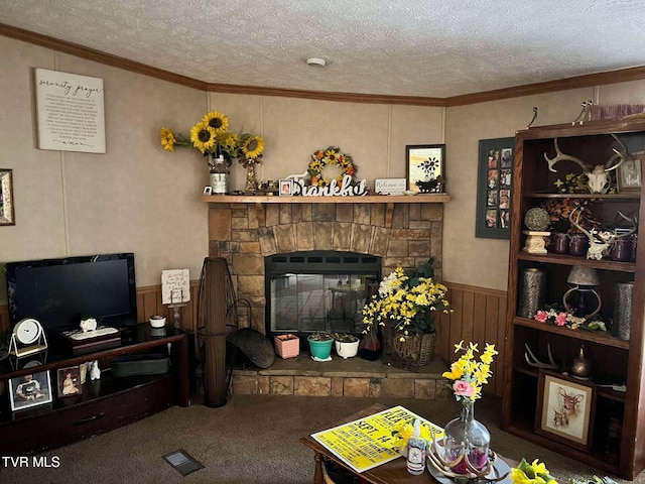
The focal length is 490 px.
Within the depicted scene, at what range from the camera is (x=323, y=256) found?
4176 millimetres

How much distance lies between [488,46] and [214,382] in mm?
2807

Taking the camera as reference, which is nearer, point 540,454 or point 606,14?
point 606,14

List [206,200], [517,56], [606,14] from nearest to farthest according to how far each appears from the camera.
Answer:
1. [606,14]
2. [517,56]
3. [206,200]

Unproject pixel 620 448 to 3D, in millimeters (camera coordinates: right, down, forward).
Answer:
(1690, 1170, 2781)

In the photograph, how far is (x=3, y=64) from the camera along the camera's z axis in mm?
2877

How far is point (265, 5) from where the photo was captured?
2271mm

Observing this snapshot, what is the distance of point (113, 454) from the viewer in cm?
288

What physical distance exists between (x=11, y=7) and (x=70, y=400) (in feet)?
7.25

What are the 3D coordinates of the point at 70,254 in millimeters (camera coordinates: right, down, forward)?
(-1677, 84, 3256)

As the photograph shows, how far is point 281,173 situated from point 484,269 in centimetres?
180

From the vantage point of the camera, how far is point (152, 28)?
8.73 feet

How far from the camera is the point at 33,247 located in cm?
308

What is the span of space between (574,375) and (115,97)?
139 inches

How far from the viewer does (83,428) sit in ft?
9.80

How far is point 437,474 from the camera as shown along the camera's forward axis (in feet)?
6.42

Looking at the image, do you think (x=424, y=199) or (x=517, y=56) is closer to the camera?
(x=517, y=56)

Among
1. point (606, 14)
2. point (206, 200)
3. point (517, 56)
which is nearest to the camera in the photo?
point (606, 14)

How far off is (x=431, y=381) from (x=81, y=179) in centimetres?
288

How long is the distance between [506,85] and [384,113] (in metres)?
0.95

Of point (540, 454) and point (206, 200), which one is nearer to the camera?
point (540, 454)

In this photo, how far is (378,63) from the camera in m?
3.14

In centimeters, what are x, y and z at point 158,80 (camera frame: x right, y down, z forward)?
(-122, -120, 364)
